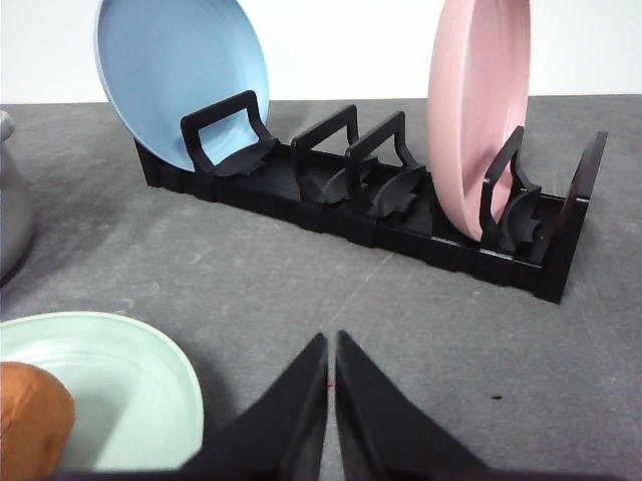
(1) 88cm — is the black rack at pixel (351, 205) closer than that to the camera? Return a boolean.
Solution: true
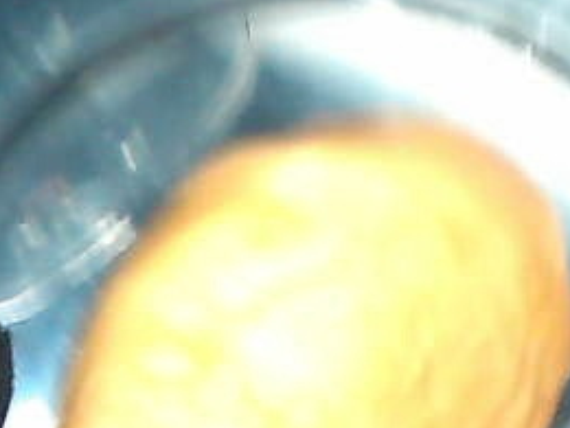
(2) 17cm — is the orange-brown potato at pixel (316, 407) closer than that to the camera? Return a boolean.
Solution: true
